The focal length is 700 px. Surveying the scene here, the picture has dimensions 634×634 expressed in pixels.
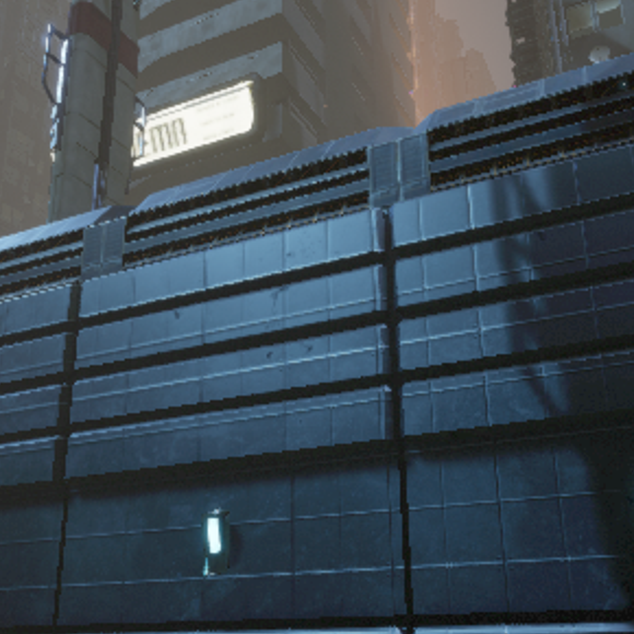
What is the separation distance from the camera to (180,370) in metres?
11.4

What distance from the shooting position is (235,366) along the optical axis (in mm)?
10953

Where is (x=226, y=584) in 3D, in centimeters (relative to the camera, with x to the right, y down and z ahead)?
(-127, 389, 1006)

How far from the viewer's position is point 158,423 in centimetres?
1134

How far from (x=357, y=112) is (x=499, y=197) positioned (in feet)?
92.1

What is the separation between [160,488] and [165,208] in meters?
5.25

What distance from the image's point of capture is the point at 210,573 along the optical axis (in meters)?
10.2

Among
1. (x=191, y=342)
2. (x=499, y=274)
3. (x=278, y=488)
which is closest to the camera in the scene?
(x=499, y=274)

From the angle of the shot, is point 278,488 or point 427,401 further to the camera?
point 278,488

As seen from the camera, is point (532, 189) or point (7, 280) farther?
point (7, 280)

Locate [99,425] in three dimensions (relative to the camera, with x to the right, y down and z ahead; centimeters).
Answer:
(-354, 184, 1199)

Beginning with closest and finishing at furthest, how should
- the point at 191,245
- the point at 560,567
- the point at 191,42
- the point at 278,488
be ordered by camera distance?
the point at 560,567, the point at 278,488, the point at 191,245, the point at 191,42

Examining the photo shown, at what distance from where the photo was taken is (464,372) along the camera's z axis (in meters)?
9.35

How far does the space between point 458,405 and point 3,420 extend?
8384 mm

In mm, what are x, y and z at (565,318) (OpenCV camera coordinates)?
(3212, 25, 8708)

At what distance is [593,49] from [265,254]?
1633 centimetres

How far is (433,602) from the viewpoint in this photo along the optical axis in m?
8.57

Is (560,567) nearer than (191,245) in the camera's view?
Yes

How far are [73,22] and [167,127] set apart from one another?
966cm

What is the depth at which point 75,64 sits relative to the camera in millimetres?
20108

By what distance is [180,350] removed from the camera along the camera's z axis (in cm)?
1160

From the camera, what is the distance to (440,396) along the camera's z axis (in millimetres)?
9179

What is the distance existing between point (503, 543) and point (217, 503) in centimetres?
438
